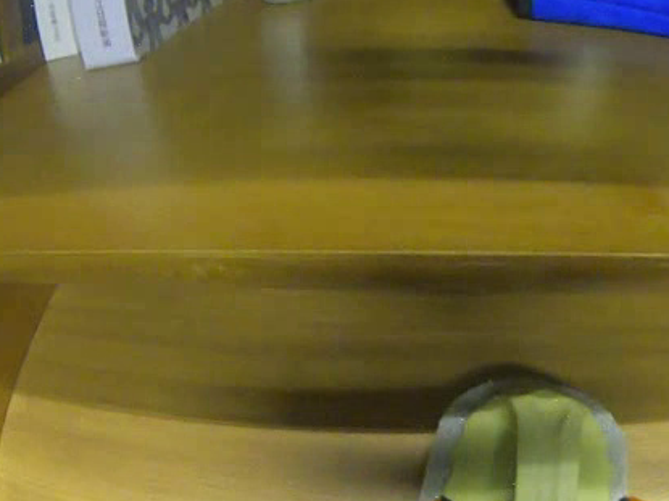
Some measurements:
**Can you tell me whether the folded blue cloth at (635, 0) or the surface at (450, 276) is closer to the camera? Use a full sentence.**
Between the folded blue cloth at (635, 0) and the surface at (450, 276), the one that comes first in depth is the surface at (450, 276).

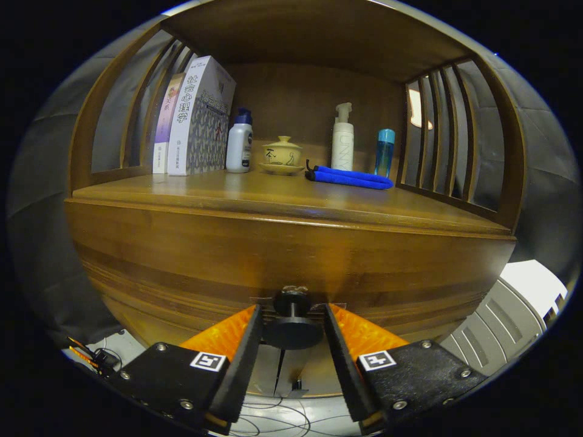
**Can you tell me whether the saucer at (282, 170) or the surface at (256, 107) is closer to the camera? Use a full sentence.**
Between the saucer at (282, 170) and the surface at (256, 107), the one that comes first in depth is the saucer at (282, 170).

